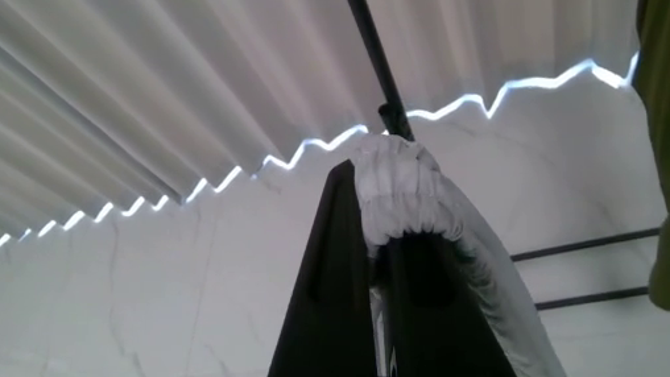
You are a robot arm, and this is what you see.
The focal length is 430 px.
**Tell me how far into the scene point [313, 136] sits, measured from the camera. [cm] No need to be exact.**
Roughly 171cm.

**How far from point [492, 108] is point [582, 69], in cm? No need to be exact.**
About 31cm.

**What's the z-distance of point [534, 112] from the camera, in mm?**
1437mm from the camera.

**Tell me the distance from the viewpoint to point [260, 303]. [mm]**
1448mm.

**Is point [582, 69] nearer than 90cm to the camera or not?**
No.

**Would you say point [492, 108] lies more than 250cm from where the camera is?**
No.

